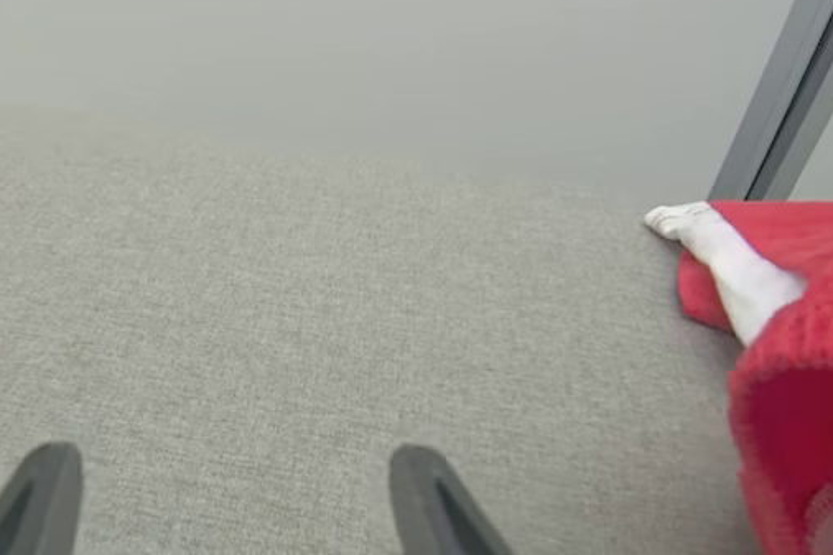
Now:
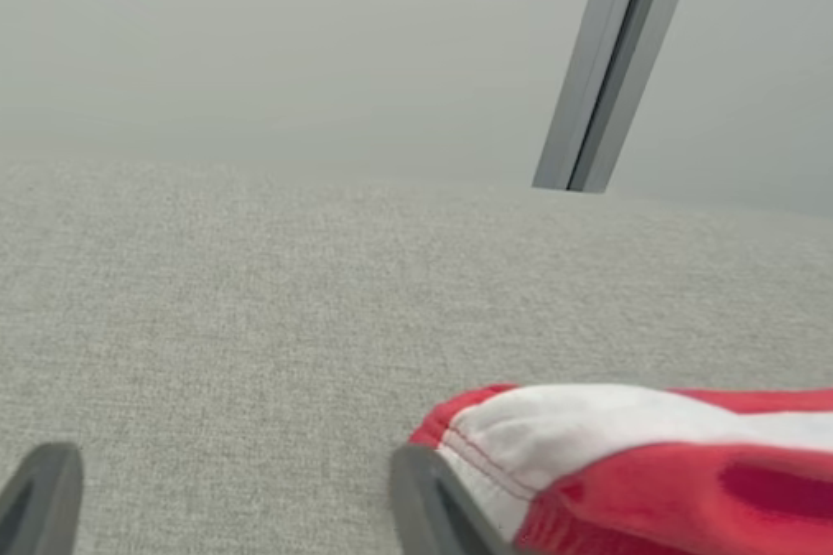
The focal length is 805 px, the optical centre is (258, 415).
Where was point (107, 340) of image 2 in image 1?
[383, 281]
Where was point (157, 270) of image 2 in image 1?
[411, 235]
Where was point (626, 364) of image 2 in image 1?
hidden
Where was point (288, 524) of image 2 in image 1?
[545, 423]
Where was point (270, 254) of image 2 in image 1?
[504, 231]
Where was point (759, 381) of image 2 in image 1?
out of view
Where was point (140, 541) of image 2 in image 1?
[433, 420]
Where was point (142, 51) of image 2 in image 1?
[346, 59]
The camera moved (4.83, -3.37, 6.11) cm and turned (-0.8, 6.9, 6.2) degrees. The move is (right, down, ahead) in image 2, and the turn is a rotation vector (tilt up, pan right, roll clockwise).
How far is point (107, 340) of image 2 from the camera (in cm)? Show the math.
In image 1: (383, 281)
Lens distortion: small
Corrected for the turn = (383, 281) rotated by (0.8, -6.9, -6.2) degrees = (270, 263)
Shift in x = 270 - 107 = 163 px
Pixels from centre = 270 - 258 = 12 px
Depth = (focal length * move right - pixels from centre * move ahead) / shift = (805 * 4.83 - 12 * 6.11) / 163 = (3888.15 - 73.32) / 163 = 3814.83 / 163 = 23.4 cm
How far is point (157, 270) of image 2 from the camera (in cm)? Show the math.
In image 1: (411, 235)
Lens distortion: small
Corrected for the turn = (411, 235) rotated by (0.8, -6.9, -6.2) degrees = (292, 216)
Shift in x = 292 - 157 = 135 px
Pixels from centre = 292 - 258 = 34 px
Depth = (focal length * move right - pixels from centre * move ahead) / shift = (805 * 4.83 - 34 * 6.11) / 135 = (3888.15 - 207.74) / 135 = 3680.41 / 135 = 27.3 cm
